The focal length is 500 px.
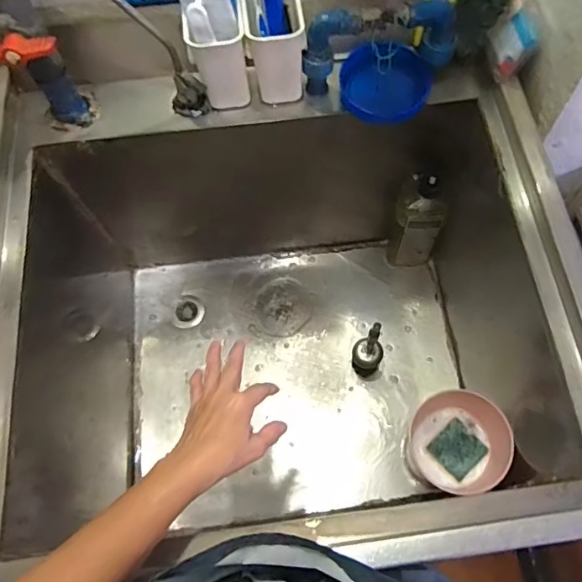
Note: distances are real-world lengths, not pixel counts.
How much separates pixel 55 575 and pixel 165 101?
2.002ft

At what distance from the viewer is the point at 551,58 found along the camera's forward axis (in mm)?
646

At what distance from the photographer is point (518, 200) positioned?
64.2 centimetres

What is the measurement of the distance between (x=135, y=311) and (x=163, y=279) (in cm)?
8.8

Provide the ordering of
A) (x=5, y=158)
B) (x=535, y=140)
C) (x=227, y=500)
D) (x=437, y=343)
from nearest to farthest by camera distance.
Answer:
(x=535, y=140)
(x=5, y=158)
(x=227, y=500)
(x=437, y=343)

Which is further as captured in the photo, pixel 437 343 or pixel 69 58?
pixel 437 343

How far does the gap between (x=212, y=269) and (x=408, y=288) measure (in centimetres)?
41.6

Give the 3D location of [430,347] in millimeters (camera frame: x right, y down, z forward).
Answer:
(283, 116, 984)

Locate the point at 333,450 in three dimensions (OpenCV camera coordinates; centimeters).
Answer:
(8.4, 30.3, 92.7)

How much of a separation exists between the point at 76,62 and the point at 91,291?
451mm

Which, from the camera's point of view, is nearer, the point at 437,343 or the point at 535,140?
the point at 535,140

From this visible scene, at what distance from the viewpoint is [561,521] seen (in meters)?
0.47

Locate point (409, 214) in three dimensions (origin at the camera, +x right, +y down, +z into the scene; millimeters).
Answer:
(217, -134, 900)

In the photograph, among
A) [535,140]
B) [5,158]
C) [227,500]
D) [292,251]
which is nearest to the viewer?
[535,140]

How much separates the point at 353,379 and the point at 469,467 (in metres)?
0.27

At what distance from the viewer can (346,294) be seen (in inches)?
41.41

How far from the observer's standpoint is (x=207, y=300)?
41.64 inches

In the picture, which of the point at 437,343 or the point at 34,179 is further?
the point at 437,343

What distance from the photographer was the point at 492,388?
0.90m

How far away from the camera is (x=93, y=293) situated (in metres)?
1.04

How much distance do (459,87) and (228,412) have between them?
1.940 feet

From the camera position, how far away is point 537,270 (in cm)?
60.2

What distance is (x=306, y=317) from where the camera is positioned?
1.03 m
